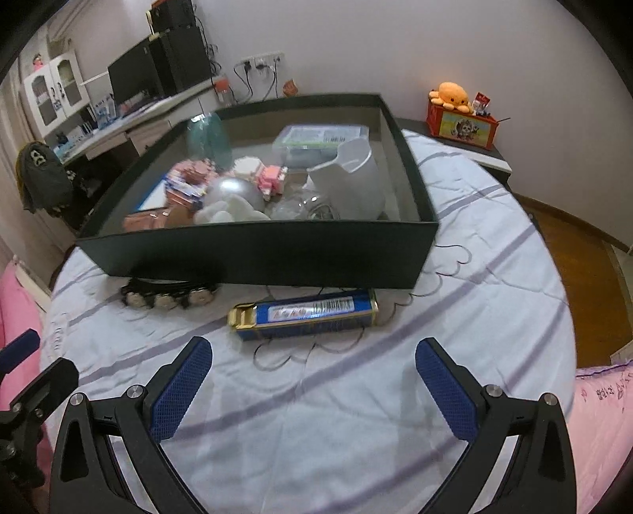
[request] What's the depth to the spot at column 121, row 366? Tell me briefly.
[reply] Looks like 0.13m.
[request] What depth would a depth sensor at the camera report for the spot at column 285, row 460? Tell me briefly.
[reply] It's about 0.09m away.
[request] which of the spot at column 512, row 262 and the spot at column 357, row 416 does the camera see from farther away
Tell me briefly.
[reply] The spot at column 512, row 262, I'd say.
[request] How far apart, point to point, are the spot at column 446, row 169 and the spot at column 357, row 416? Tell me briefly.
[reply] 0.24m
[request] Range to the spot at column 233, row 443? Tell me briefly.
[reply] 0.10m from the camera.
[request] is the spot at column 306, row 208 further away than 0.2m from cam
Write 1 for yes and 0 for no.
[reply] 0
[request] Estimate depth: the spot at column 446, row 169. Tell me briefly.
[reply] 0.21m, roughly.
